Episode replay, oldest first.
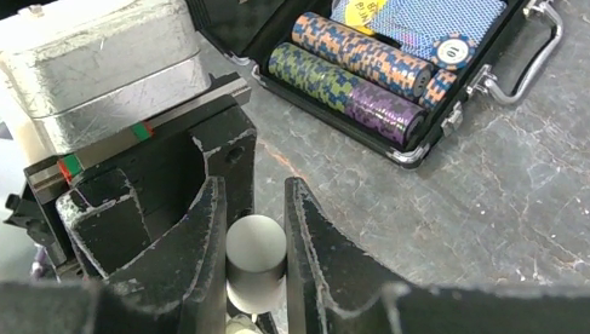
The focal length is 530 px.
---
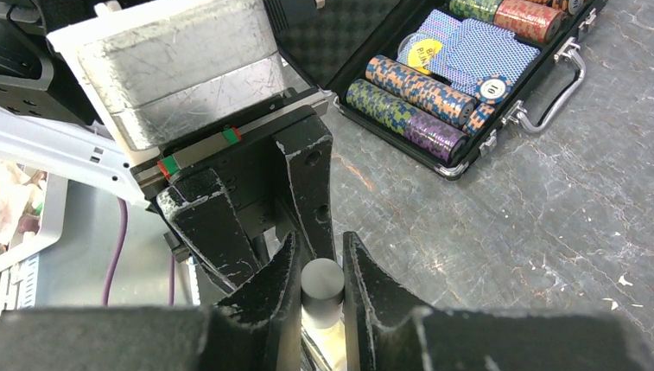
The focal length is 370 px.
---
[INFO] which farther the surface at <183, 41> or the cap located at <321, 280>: The cap located at <321, 280>
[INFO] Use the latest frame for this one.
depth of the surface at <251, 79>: 0.09 meters
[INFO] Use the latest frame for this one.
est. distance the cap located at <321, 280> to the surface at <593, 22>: 0.48 meters
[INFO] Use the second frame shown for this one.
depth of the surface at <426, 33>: 0.52 meters
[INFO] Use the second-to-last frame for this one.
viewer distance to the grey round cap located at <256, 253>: 0.12 meters
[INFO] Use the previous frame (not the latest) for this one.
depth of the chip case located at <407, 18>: 0.53 meters
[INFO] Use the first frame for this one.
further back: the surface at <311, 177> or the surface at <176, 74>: The surface at <311, 177>
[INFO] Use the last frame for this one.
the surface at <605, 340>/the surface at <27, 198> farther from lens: The surface at <27, 198>
